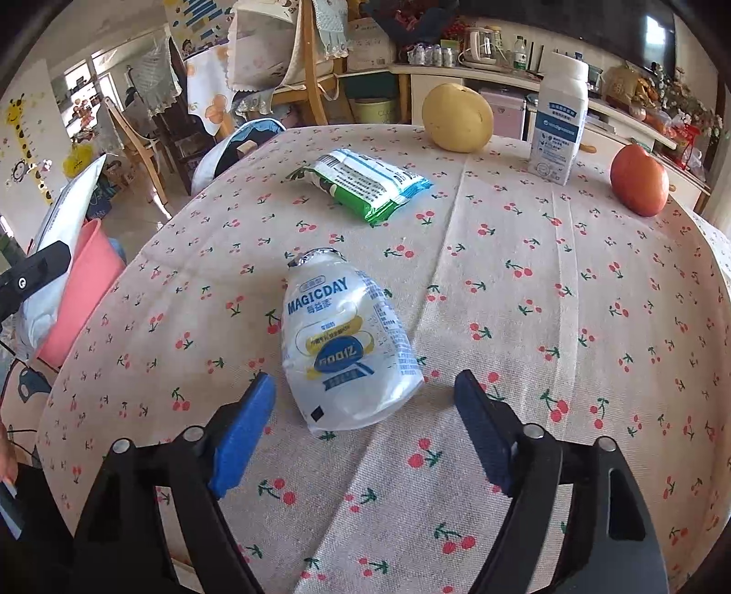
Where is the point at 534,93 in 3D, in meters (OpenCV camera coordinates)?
(0.747, -0.934, 0.827)

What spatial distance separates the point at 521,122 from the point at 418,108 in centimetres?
48.2

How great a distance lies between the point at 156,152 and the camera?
118.9 cm

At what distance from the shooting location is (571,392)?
4.20 inches

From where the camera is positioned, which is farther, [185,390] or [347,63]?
[347,63]

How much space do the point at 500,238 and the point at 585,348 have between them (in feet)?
0.308

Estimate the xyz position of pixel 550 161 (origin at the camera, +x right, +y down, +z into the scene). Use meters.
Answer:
(0.178, -0.137, 0.206)

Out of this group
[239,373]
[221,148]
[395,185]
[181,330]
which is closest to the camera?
[239,373]

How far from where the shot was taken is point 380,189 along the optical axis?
20.0cm

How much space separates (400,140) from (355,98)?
1291 mm

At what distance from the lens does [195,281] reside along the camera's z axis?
0.612ft

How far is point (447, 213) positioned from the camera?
0.197 m

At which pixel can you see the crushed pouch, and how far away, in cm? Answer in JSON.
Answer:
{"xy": [347, 347], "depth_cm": 11.3}

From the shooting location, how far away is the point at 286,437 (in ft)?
0.375

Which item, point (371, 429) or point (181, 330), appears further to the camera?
point (181, 330)

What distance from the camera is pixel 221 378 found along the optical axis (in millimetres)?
136

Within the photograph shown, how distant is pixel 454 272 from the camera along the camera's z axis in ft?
0.528

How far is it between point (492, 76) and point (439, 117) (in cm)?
107.3
